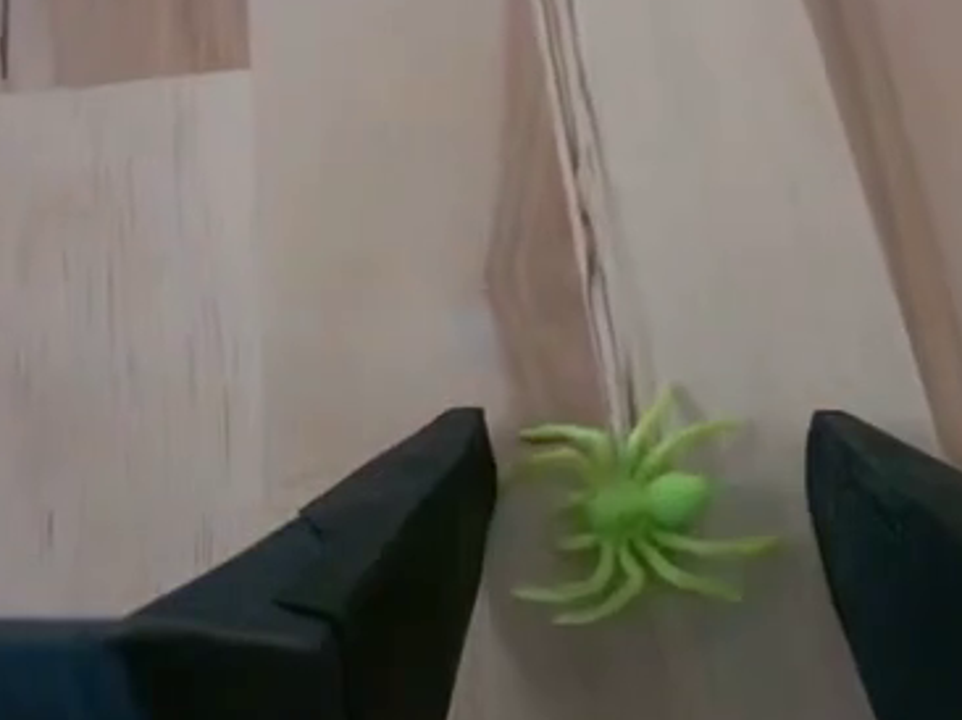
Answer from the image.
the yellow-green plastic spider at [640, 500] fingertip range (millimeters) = 6
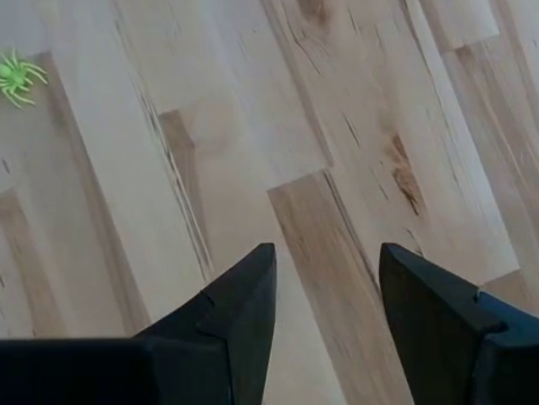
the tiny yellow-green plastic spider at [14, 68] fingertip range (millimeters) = 223
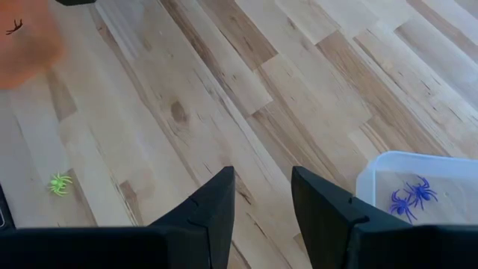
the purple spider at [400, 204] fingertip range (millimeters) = 225
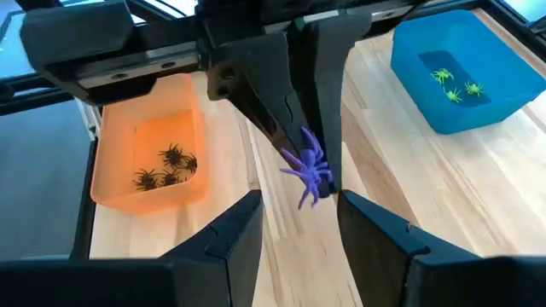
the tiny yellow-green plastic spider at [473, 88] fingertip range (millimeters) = 449
